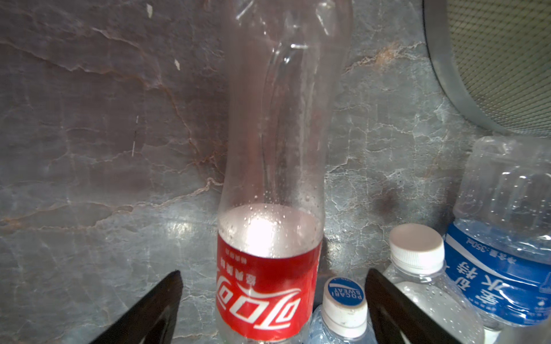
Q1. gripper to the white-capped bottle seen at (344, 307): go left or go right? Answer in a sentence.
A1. The answer is right.

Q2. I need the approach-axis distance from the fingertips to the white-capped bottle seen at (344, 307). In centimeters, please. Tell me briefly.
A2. 1.5 cm forward.

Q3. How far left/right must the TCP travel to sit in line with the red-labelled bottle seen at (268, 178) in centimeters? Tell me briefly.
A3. Just about 0.2 cm left.

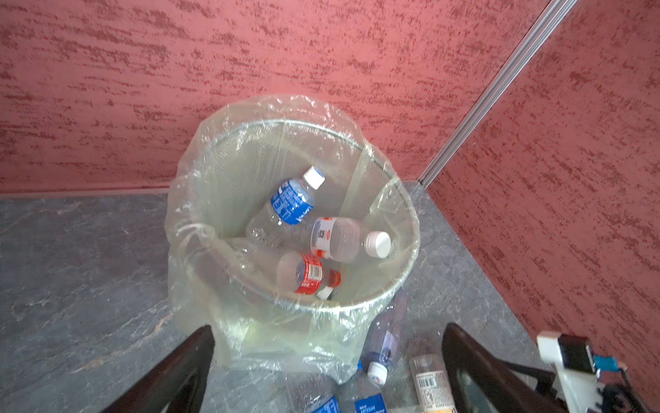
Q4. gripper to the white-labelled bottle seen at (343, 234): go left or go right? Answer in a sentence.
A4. The answer is right.

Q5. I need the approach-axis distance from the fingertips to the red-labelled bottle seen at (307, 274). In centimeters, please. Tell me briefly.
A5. 21.4 cm forward.

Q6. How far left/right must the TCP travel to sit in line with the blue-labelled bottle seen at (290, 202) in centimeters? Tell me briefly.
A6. Just about 5.6 cm left.

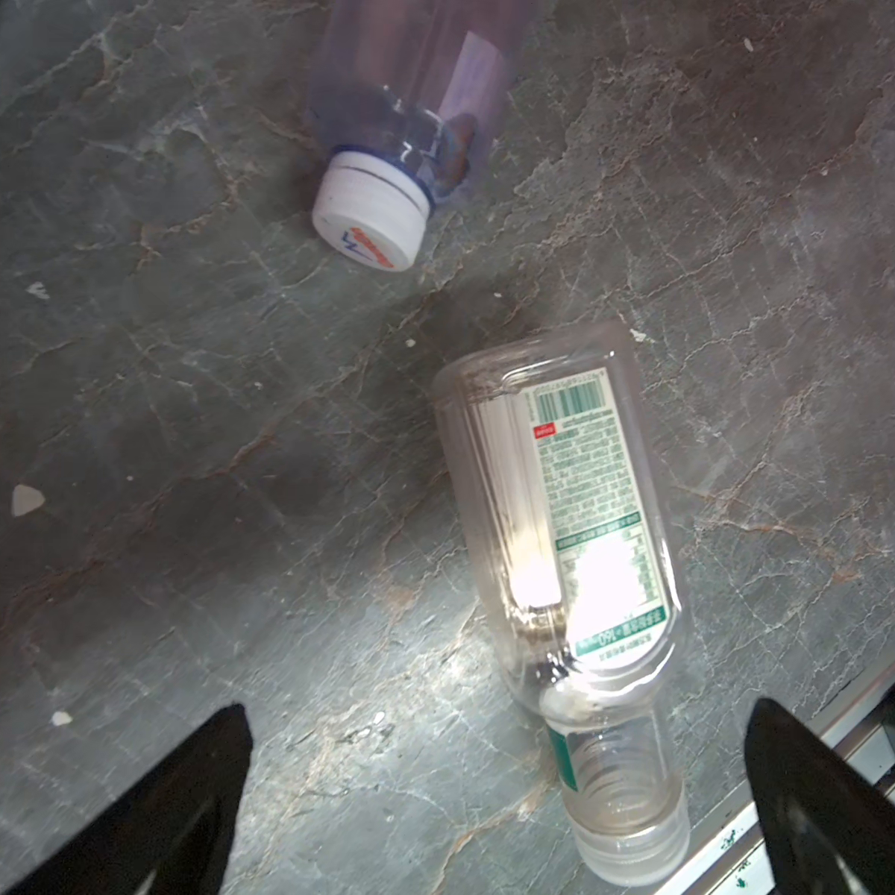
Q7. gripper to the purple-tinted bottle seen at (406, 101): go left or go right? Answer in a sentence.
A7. The answer is left.

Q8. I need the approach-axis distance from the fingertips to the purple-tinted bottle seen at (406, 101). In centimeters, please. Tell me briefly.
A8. 9.9 cm forward.

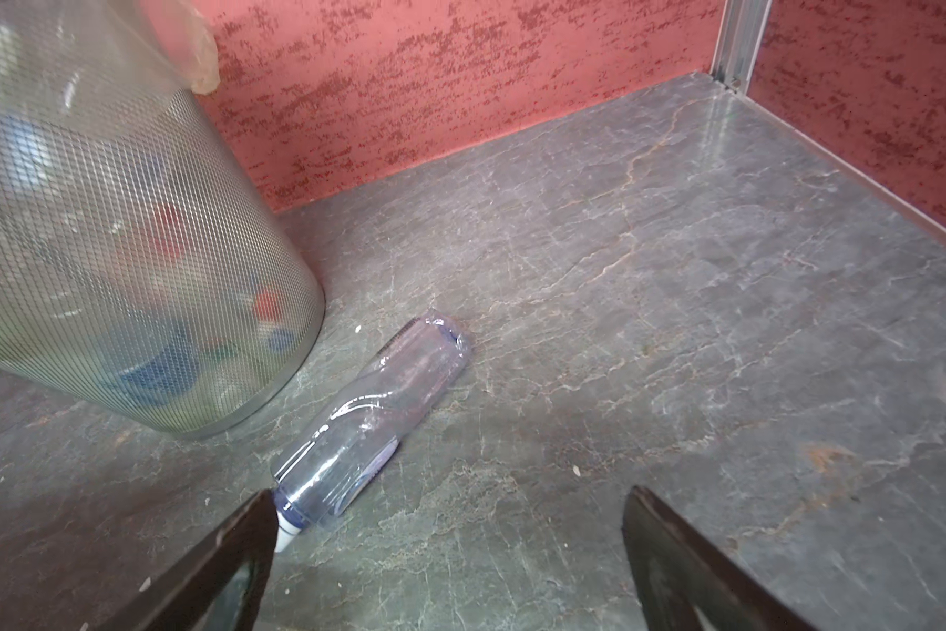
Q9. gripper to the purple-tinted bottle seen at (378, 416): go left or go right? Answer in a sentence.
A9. The answer is left.

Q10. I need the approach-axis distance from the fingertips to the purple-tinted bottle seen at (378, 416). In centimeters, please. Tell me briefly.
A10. 12.3 cm forward.

